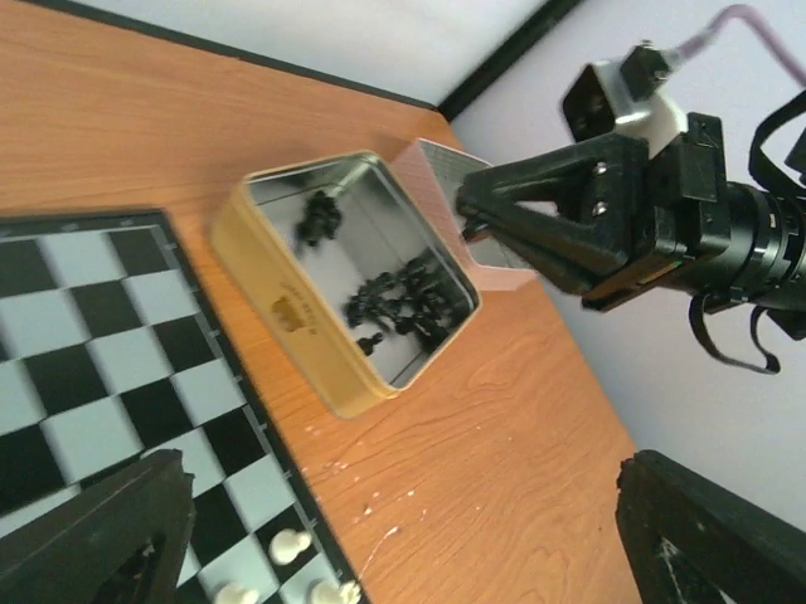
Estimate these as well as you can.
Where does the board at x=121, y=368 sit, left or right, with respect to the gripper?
Left

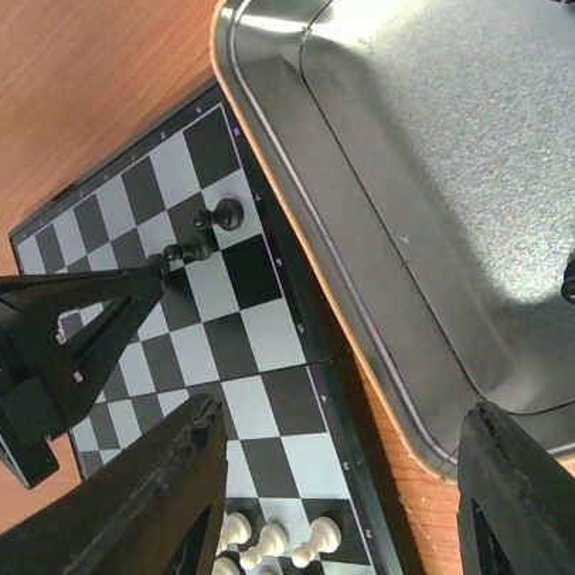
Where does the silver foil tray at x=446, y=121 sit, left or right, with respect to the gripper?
Right

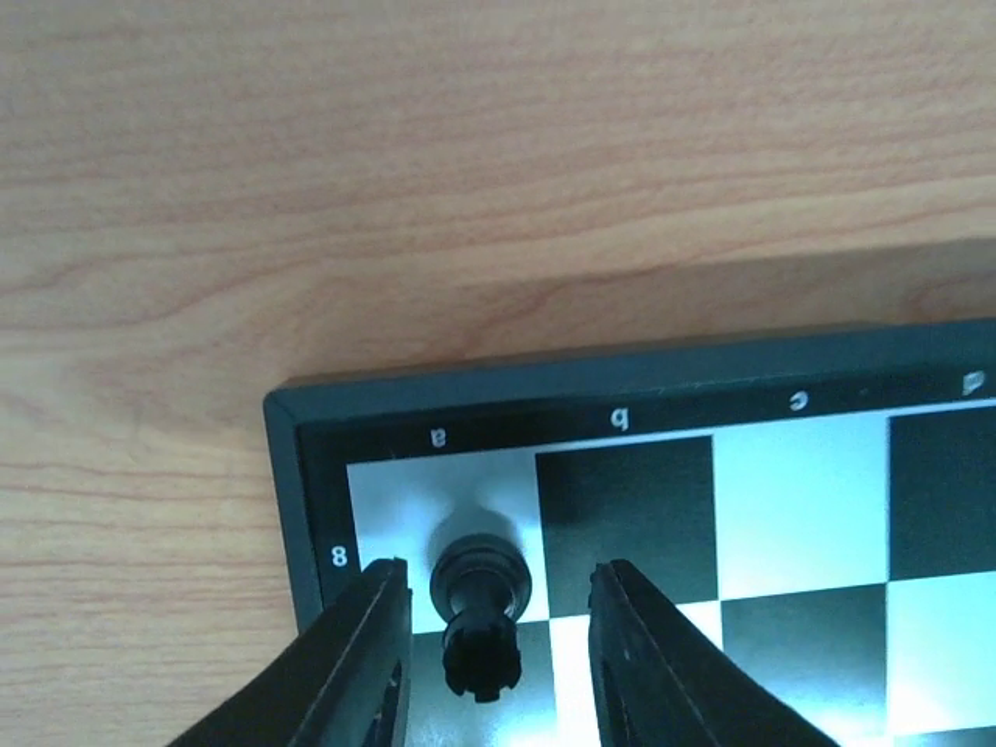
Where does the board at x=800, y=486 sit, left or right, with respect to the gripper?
Right

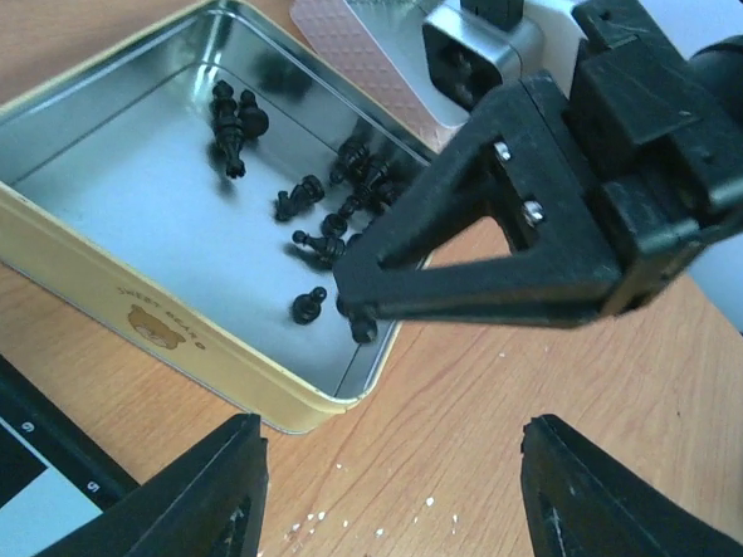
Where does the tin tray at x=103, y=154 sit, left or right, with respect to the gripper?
Left

